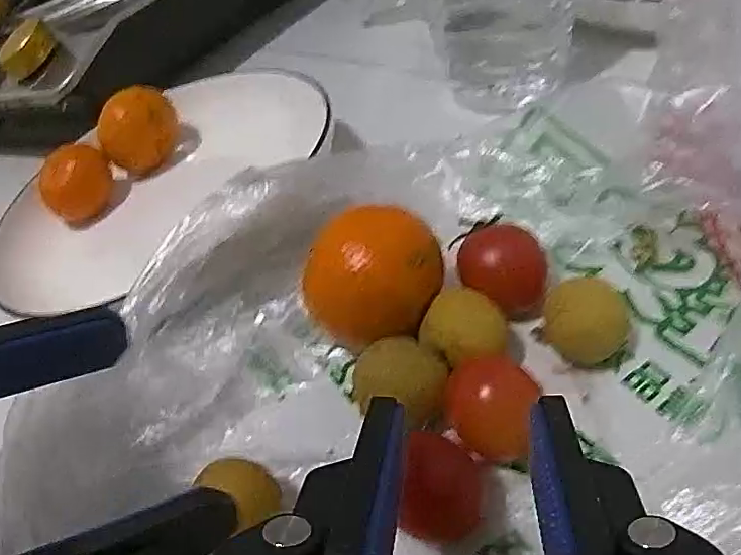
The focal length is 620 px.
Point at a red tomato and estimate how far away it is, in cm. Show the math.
Position in the image: (499, 257)
Edge pixels: (466, 237), (543, 291)
Apparent span = √((543 − 466)² + (291 − 237)²) = 94 px
Actual span ≈ 2.8 cm
Distance = focal length × actual span / apparent span = 620 × 2.8 / 94 = 18.5 cm
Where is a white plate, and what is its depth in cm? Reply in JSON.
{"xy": [240, 120], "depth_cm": 29.8}
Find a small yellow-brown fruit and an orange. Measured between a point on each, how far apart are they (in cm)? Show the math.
Small yellow-brown fruit: at (583, 316), depth ≈ 16.7 cm
Orange: at (375, 266), depth ≈ 16.7 cm
Difference in the image plane ≈ 5.8 cm
Depth difference = 16.7 − 16.7 = 0.0 cm
Distance = √(difference in the image plane² + depth difference²) = √(5.8² + 0.0²) = 5.8 cm
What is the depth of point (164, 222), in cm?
25.7
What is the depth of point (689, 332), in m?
0.177
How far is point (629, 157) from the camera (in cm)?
20.1
